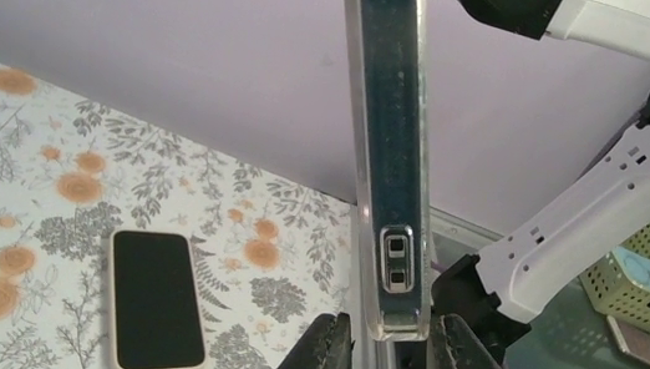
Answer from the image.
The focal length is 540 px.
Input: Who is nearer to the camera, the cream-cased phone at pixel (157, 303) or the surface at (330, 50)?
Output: cream-cased phone at pixel (157, 303)
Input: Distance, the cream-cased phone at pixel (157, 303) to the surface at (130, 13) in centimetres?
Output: 37.1
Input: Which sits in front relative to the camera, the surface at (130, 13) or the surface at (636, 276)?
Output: surface at (130, 13)
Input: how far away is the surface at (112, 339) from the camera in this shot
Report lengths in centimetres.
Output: 45.6
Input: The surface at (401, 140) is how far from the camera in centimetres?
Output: 8.0
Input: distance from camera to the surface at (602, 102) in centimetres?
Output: 72.5
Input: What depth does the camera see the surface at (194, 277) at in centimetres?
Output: 54.9
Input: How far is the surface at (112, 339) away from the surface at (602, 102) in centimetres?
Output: 66.7
